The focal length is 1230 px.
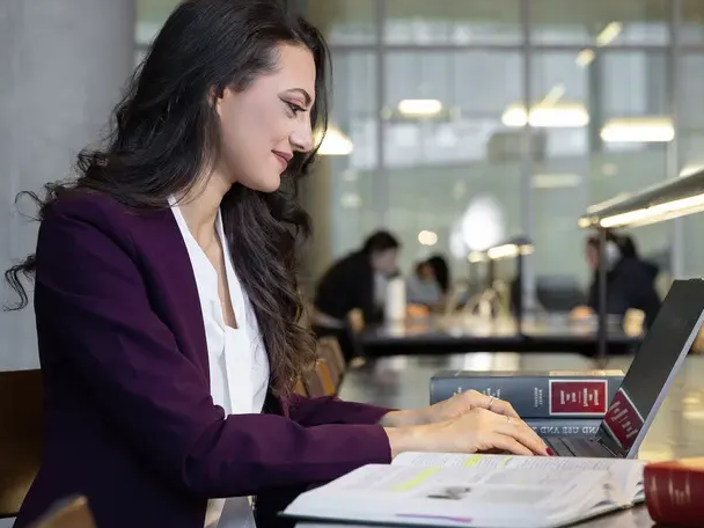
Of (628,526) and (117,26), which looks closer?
(628,526)

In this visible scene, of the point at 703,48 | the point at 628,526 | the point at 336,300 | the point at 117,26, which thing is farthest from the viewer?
the point at 703,48

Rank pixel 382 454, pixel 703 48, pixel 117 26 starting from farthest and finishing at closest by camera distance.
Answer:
1. pixel 703 48
2. pixel 117 26
3. pixel 382 454

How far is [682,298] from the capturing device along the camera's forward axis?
5.71 feet

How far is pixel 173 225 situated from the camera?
1.68m

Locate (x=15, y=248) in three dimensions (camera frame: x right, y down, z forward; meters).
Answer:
(-1.00, -0.05, 3.66)

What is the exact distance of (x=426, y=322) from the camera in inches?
259

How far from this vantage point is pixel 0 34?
3616mm

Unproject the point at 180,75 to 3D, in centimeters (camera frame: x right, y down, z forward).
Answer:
(-24, -26, 173)

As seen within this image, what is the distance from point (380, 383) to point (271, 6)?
1.38 metres

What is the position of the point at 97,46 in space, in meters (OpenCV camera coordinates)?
(-0.76, -0.65, 3.70)

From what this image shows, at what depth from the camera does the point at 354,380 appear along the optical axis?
3.14 metres

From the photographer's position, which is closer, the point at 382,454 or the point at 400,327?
the point at 382,454

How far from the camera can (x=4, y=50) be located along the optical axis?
3.62 meters

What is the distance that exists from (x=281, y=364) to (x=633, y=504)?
0.80 meters

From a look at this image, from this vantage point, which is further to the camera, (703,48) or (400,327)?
(703,48)

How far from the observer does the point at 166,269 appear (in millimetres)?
1609

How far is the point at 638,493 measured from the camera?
4.04 ft

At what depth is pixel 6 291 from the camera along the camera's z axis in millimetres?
3607

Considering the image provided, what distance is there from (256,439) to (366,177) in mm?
9418

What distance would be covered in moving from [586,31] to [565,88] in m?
0.54

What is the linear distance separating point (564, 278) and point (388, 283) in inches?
133

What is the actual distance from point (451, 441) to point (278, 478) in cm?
22
